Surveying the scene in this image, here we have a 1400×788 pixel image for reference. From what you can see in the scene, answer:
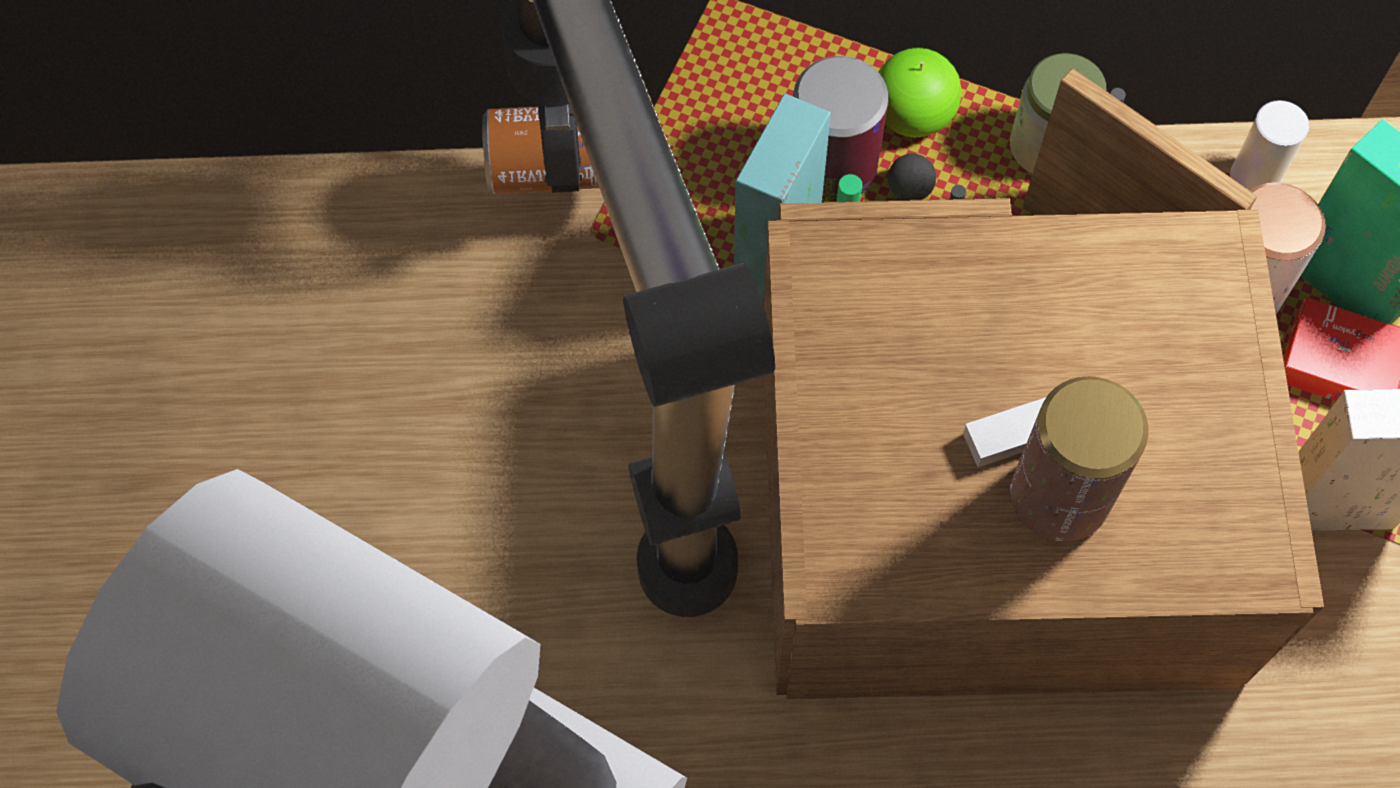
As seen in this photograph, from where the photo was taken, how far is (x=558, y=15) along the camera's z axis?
1.072 metres

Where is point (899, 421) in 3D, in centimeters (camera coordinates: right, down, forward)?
(13.4, 1.8, 123.2)

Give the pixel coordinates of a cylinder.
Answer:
[1270,145]

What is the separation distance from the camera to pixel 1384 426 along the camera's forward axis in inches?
48.48

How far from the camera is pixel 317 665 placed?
0.562 m

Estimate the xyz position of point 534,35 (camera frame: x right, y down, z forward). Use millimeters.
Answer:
(-114, -248, 1271)

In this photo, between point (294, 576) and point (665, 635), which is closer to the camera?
point (294, 576)

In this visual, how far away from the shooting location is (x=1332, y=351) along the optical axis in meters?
1.425

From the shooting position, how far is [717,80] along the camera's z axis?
1.566 meters

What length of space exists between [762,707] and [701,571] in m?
0.111

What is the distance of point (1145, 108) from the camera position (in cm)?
210.8

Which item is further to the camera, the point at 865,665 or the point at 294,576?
the point at 865,665

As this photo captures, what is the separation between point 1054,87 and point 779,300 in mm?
338

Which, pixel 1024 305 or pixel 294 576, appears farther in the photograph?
pixel 1024 305

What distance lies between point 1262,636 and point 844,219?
1.313 ft

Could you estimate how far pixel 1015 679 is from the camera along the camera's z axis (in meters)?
1.310

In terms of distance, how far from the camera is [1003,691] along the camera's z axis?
134.0 cm

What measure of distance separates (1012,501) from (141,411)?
69.2 cm
